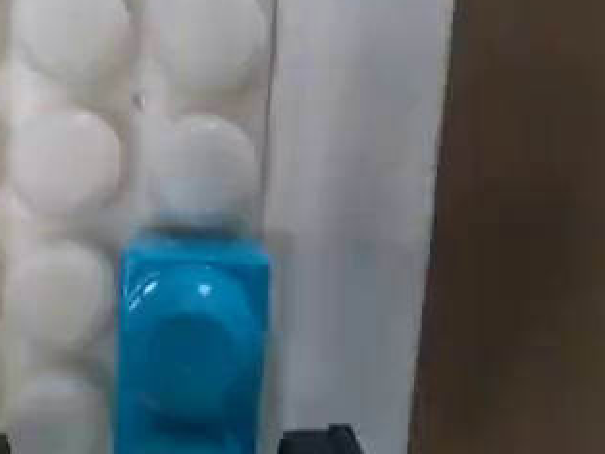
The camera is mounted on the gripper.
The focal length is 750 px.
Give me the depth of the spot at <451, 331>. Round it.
approximately 8 inches

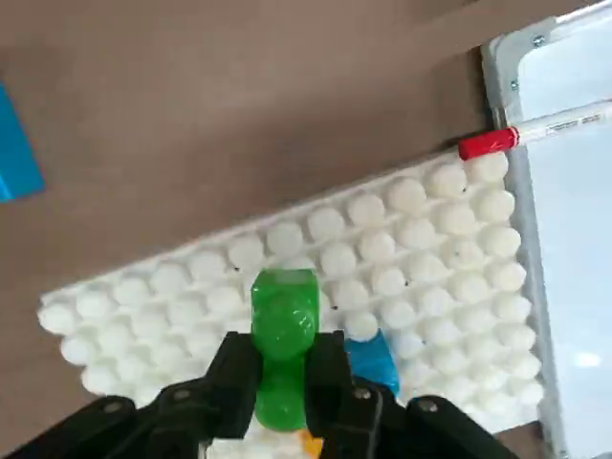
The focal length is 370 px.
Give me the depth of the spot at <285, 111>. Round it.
approximately 11 inches

